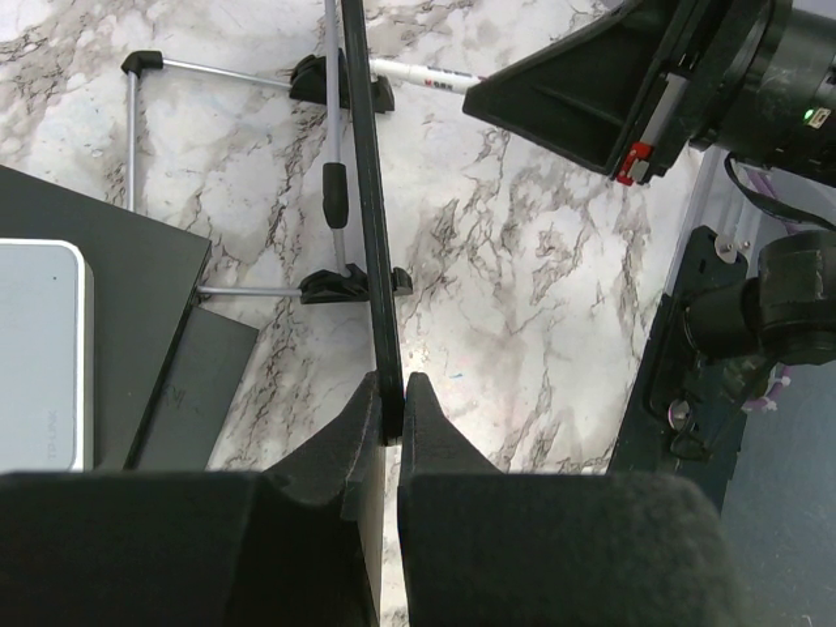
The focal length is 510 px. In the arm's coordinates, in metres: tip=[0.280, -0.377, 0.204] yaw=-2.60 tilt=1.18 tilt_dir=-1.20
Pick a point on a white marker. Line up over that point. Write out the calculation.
White marker: at (419, 75)
Spot straight below the gripper: (297, 425)
Gap right in the image ≈ 0.031 m
Gap up in the image ≈ 0.170 m
Image right, in the arm's axes = (cos(yaw), sin(yaw)) = (cos(-2.60), sin(-2.60)) = (-0.857, -0.516)
Image up, in the arm's axes = (-sin(yaw), cos(yaw)) = (0.516, -0.857)
Move = gap right · image right + gap up · image up = 0.031 · (-0.857, -0.516) + 0.170 · (0.516, -0.857) = (0.061, -0.162) m
Goal = tip + move = (0.280, -0.377) + (0.061, -0.162) = (0.341, -0.539) m
Length of the move = √(0.061² + (-0.162)²) = 0.173 m
Lined up to begin with (within 0.02 m)? 0.173 ≥ 0.02, so no
